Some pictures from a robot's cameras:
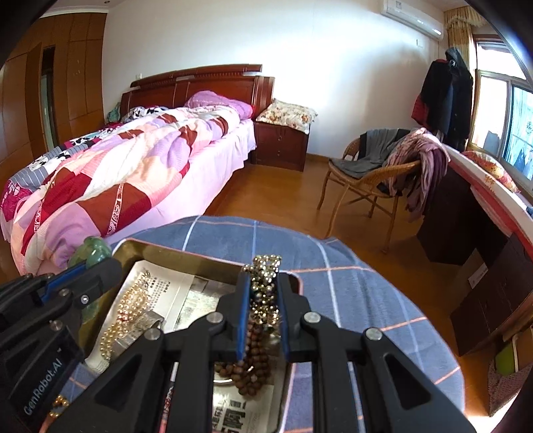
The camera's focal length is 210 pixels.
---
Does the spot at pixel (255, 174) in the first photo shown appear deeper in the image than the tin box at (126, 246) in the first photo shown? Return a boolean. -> True
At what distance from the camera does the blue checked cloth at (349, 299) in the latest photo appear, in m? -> Approximately 0.204 meters
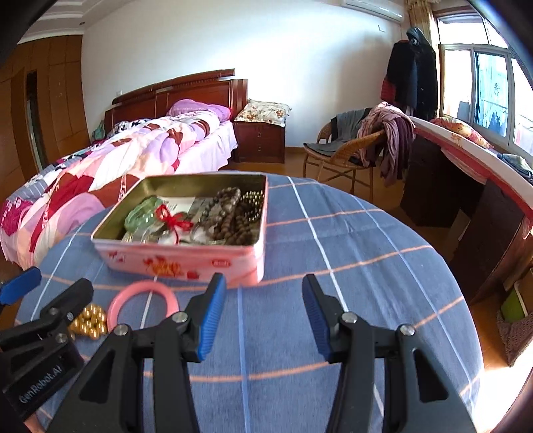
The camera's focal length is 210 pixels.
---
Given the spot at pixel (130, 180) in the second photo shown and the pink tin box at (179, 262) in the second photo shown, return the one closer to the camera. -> The pink tin box at (179, 262) in the second photo shown
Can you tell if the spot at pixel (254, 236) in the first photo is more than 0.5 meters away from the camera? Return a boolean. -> False
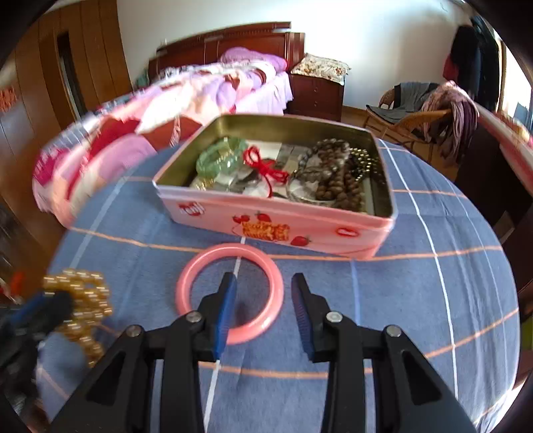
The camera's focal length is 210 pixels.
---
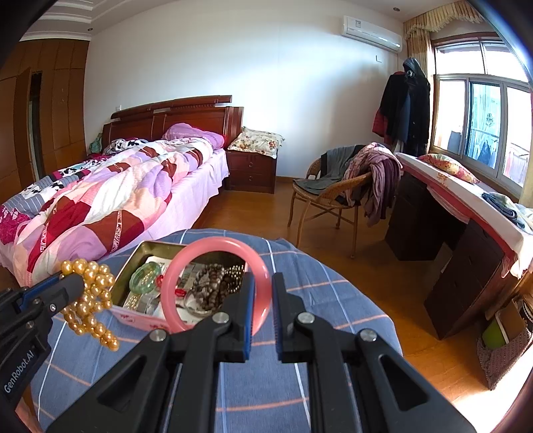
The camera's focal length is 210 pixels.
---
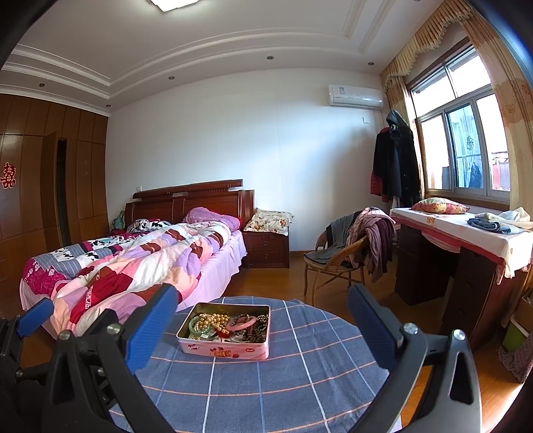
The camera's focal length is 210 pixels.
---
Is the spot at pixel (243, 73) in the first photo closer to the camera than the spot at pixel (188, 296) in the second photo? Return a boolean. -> False
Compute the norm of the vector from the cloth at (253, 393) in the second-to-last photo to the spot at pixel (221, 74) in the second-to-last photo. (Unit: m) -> Approximately 2.635 meters
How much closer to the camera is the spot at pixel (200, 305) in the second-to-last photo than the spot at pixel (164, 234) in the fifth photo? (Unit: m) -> 1.428 meters
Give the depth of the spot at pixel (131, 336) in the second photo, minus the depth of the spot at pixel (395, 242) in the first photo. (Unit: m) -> -1.150 meters
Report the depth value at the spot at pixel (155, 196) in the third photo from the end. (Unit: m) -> Approximately 0.210 meters
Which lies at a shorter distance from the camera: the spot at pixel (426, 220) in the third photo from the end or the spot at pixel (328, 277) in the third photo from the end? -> The spot at pixel (328, 277) in the third photo from the end
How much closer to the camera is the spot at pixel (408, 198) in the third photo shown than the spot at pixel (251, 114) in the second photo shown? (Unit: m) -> 1.632 meters
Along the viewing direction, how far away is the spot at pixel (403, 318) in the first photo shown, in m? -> Approximately 0.176 meters
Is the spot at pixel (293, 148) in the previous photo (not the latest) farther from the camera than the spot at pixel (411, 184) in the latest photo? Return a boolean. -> True
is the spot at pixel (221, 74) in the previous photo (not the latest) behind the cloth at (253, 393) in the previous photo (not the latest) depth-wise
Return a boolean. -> True
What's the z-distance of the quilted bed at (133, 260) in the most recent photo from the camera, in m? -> Approximately 0.990 meters
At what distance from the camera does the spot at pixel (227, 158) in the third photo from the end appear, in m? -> Approximately 0.203 meters
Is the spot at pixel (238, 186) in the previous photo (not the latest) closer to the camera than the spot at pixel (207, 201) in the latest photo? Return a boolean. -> True
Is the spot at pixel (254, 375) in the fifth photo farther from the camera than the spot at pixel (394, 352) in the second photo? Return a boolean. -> True
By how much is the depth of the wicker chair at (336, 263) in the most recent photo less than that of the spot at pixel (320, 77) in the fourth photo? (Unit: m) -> 0.600 meters
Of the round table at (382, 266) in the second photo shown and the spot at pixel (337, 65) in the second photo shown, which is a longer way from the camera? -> The spot at pixel (337, 65) in the second photo shown
